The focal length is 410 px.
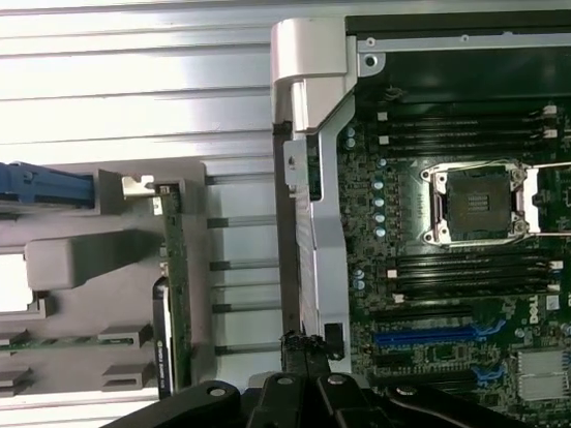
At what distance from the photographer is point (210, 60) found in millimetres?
377

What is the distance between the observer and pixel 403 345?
1.189ft

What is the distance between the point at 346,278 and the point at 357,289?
158 mm

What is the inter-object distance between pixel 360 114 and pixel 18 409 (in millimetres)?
418

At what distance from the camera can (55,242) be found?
0.229 m

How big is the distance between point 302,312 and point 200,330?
106 millimetres

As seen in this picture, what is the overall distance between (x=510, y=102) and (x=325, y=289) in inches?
10.72

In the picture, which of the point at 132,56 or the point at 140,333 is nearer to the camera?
the point at 140,333

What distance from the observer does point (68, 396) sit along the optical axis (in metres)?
0.372

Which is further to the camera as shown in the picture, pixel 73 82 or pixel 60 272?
pixel 73 82

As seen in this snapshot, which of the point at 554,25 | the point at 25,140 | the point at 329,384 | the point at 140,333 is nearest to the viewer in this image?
the point at 329,384

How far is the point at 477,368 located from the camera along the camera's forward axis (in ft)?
1.189

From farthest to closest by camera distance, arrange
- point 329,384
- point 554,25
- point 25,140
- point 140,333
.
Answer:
point 25,140 → point 140,333 → point 554,25 → point 329,384

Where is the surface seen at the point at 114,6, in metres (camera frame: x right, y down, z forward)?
(-0.157, -0.190, 0.376)

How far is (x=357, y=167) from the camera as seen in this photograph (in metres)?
0.361

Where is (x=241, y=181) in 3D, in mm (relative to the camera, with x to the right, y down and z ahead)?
(-41, -30, 378)

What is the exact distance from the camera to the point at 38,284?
0.229 m

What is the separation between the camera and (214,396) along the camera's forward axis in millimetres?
97

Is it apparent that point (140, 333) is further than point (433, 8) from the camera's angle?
No

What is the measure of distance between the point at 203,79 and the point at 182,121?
4.3 centimetres

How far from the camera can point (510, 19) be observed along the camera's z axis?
0.214 m

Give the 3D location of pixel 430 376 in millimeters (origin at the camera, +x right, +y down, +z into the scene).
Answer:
(132, 148, 364)

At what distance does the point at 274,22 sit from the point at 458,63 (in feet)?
0.636
